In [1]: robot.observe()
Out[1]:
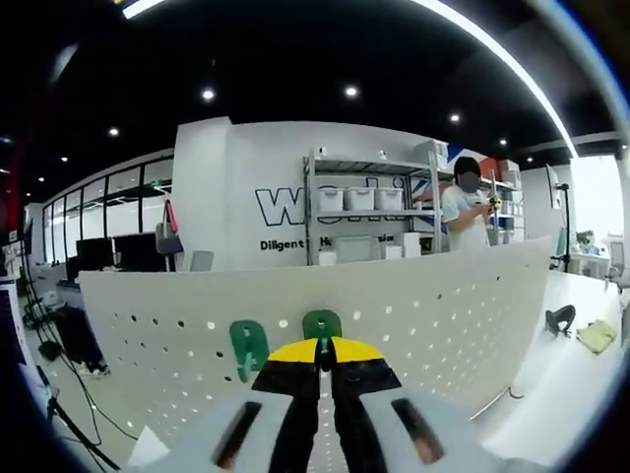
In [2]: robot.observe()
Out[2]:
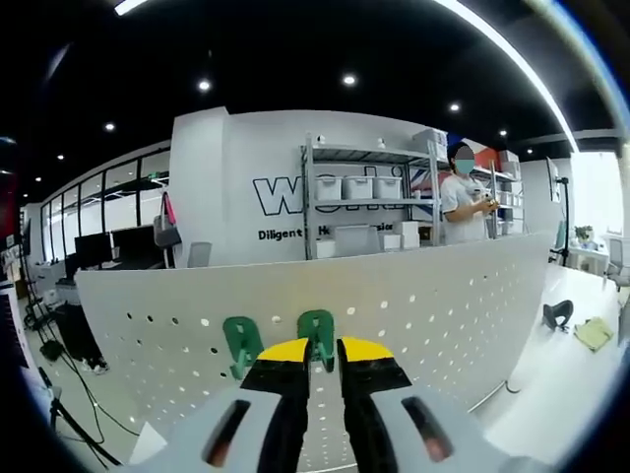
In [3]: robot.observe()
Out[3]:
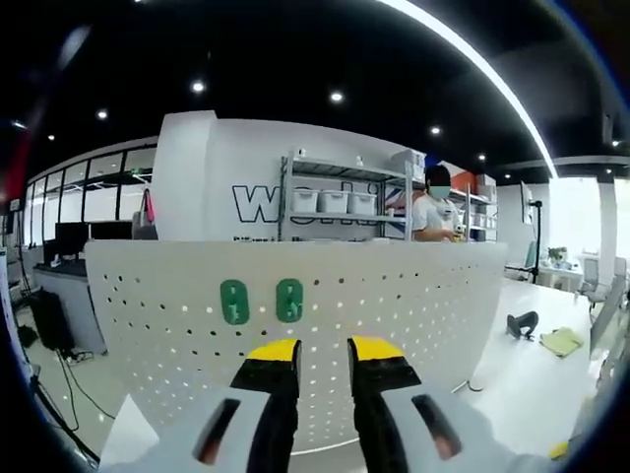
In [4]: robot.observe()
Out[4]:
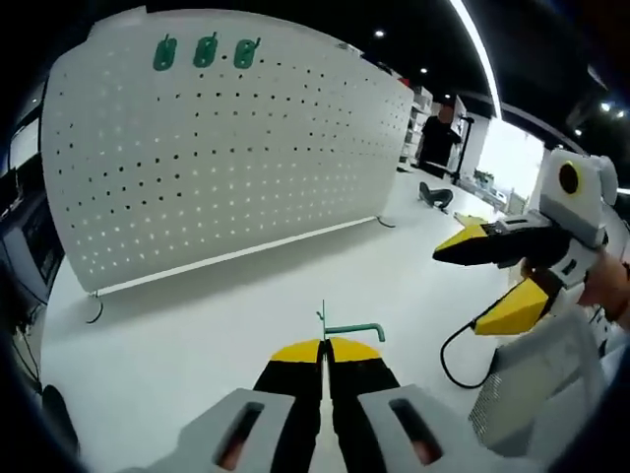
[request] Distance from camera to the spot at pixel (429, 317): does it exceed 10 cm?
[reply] Yes.
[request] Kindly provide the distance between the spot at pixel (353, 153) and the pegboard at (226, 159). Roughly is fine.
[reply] About 25 cm.
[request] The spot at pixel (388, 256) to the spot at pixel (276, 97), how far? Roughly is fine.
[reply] About 36 cm.
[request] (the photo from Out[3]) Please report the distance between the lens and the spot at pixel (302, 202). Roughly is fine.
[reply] About 208 cm.
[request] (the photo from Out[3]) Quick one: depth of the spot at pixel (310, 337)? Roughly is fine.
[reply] About 20 cm.
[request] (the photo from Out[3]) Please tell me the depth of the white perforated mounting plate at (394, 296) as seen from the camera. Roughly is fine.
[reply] About 23 cm.
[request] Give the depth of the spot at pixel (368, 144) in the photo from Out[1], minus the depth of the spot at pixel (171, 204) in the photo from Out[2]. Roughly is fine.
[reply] 68 cm.
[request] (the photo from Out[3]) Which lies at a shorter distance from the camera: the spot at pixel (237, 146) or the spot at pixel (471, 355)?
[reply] The spot at pixel (471, 355).
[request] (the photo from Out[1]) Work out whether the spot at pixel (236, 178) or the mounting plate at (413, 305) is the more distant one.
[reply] The spot at pixel (236, 178).
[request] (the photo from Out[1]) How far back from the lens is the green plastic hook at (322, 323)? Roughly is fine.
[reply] About 12 cm.
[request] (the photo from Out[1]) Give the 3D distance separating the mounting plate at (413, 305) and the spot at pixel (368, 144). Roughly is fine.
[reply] About 292 cm.
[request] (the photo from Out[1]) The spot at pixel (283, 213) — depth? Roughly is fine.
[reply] About 250 cm.
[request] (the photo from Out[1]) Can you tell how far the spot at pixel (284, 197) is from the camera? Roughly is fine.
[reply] About 249 cm.
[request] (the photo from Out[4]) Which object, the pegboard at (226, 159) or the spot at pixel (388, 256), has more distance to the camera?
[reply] The spot at pixel (388, 256).
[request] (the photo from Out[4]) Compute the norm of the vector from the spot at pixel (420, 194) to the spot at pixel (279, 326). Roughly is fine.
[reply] About 82 cm.
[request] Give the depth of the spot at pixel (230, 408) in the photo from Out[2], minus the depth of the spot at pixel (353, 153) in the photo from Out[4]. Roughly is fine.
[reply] -34 cm.
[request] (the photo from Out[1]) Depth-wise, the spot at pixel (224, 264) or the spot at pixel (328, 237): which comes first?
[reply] The spot at pixel (224, 264).
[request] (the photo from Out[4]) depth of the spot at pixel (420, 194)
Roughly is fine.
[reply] About 82 cm.
